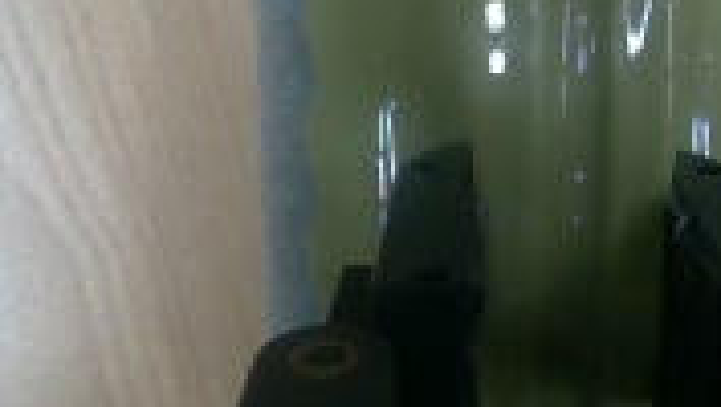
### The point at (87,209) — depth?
about 164 millimetres

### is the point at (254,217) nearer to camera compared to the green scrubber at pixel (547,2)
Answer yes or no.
no

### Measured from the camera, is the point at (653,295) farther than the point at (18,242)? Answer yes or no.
no

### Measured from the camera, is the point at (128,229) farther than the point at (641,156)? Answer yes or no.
yes

